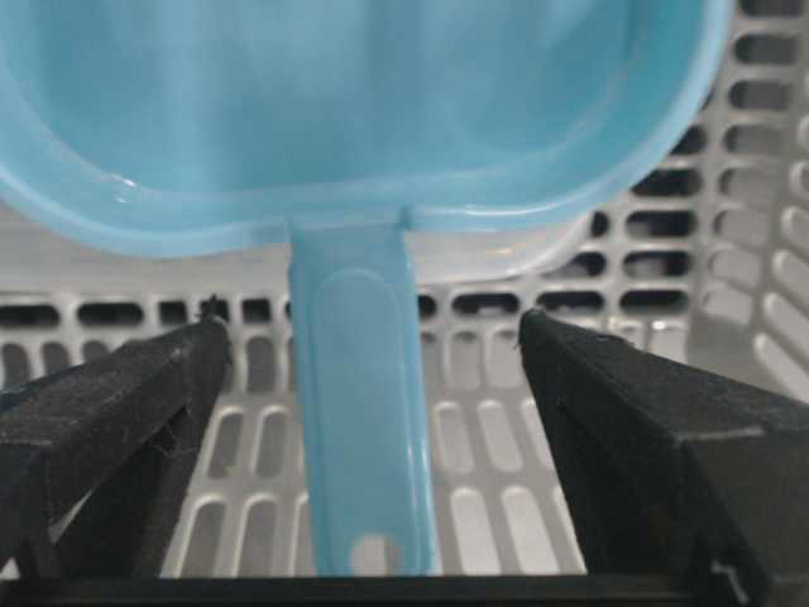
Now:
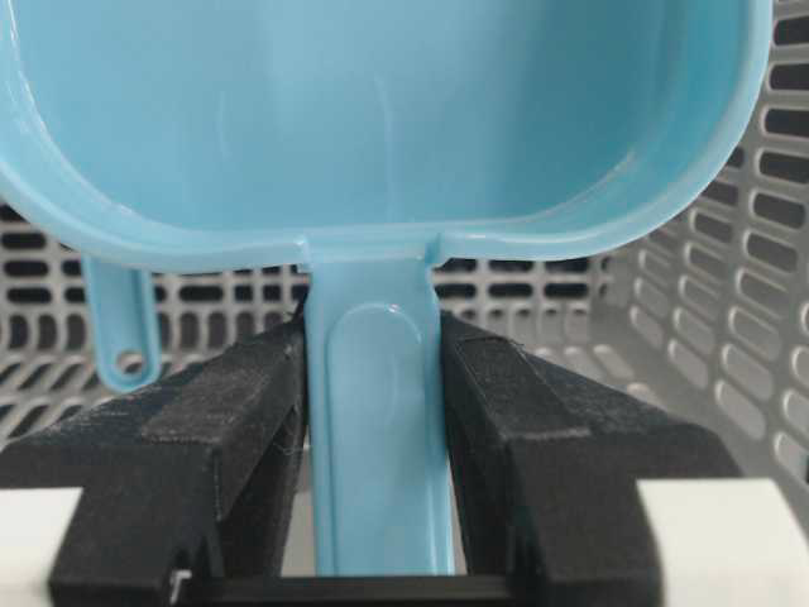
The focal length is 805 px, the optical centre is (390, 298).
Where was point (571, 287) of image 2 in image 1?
[661, 295]
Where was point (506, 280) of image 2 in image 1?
[564, 288]
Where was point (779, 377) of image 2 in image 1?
out of view
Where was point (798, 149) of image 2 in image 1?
out of view
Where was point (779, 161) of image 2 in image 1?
out of view
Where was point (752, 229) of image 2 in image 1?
out of view
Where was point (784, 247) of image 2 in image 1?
out of view
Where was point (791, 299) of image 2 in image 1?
out of view
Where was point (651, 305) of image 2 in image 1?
[795, 340]
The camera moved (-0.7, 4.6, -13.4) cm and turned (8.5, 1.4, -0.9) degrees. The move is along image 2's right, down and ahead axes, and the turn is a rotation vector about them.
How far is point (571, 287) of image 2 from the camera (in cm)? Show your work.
In image 1: (661, 295)
Lens distortion: small
Without the rotation = (661, 295) rotated by (-8.5, -1.4, 0.9) degrees = (641, 419)
Disparity in y = 419 - 287 = 132 px
Pixels from centre = 419 - 298 = 121 px
Depth = (focal length * move down - pixels from centre * move ahead) / disparity = (805 * 4.6 - 121 * (-13.4)) / 132 = (3703 - (-1621.4)) / 132 = 5324.4 / 132 = 40.3 cm
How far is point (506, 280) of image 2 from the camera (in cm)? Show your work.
In image 1: (564, 288)
Lens distortion: small
Without the rotation = (564, 288) rotated by (-8.5, -1.4, 0.9) degrees = (544, 410)
Disparity in y = 410 - 280 = 130 px
Pixels from centre = 410 - 298 = 112 px
Depth = (focal length * move down - pixels from centre * move ahead) / disparity = (805 * 4.6 - 112 * (-13.4)) / 130 = (3703 - (-1500.8)) / 130 = 5203.8 / 130 = 40.0 cm
